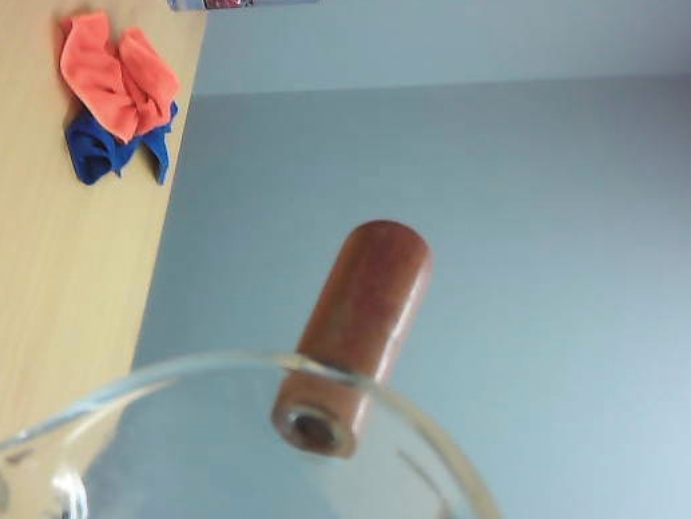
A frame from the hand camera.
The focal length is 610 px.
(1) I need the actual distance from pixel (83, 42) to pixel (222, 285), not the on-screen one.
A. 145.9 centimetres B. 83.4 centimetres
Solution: A
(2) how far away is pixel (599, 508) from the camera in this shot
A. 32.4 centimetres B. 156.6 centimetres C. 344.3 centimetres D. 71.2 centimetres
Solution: B
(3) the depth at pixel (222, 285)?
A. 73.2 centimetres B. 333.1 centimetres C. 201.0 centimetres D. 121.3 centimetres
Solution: C
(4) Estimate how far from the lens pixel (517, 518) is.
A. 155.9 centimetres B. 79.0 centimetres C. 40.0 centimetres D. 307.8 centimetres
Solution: A
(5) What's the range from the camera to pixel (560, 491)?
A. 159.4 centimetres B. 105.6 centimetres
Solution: A
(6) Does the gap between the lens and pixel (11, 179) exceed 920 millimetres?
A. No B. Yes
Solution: A
